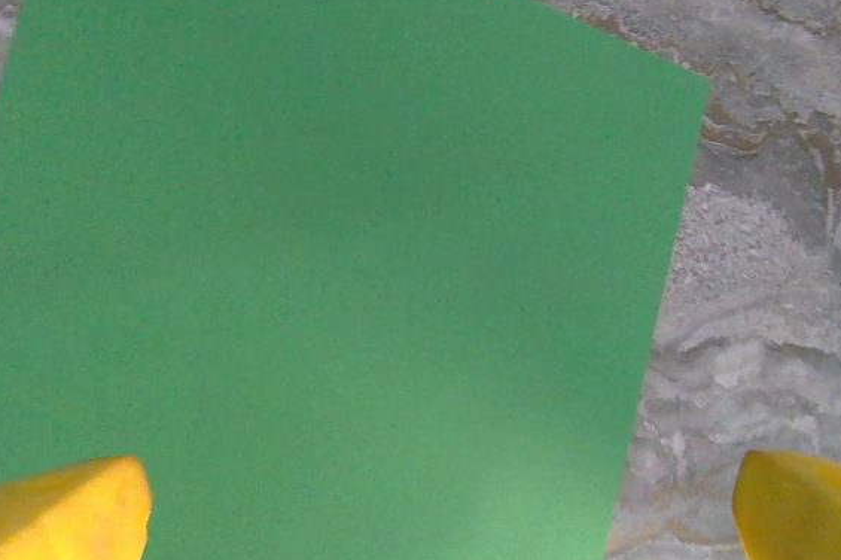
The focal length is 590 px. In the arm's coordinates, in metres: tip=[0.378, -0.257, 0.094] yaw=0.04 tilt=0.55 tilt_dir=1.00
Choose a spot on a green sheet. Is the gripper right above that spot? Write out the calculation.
Green sheet: at (319, 283)
Going straight down, the gripper lands at: (349, 392)
Offset right in the picture ≈ -0.008 m
Offset up in the picture ≈ 0.030 m
Picture right, in the arm's axes = (cos(yaw), sin(yaw)) = (cos(0.04), sin(0.04)) = (0.999, 0.040)
Picture up, in the arm's axes = (-sin(yaw), cos(yaw)) = (-0.040, 0.999)
Move = offset right · picture right + offset up · picture up = -0.008 · (0.999, 0.040) + 0.030 · (-0.040, 0.999) = (-0.009, 0.030) m
New position = tip + move = (0.378, -0.257) + (-0.009, 0.030) = (0.369, -0.227) m
Distance to move = √((-0.009)² + 0.030²) = 0.031 m
Lined up (within 0.02 m)? 0.031 ≥ 0.02, so no
